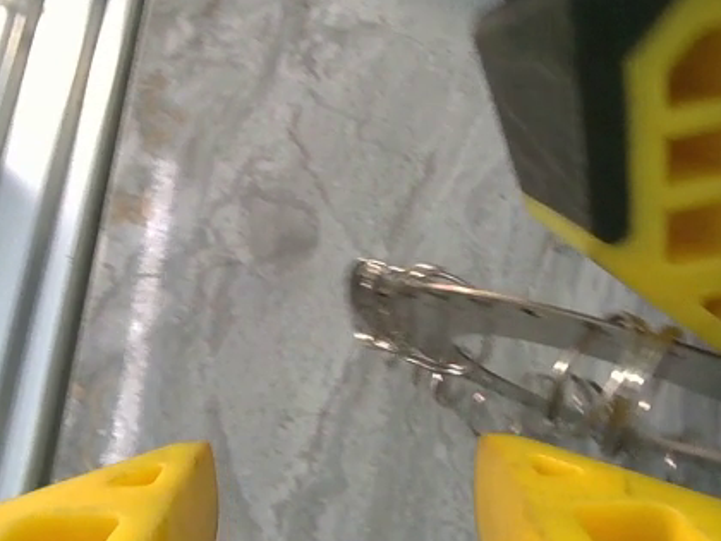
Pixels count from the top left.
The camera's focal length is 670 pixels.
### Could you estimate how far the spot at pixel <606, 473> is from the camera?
8.0 centimeters

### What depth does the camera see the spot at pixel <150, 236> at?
26.5 centimeters

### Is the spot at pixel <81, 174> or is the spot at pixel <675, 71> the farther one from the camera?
The spot at pixel <81, 174>

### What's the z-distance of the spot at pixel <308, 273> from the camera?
26.2 centimeters

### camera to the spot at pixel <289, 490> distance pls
24.0 centimeters

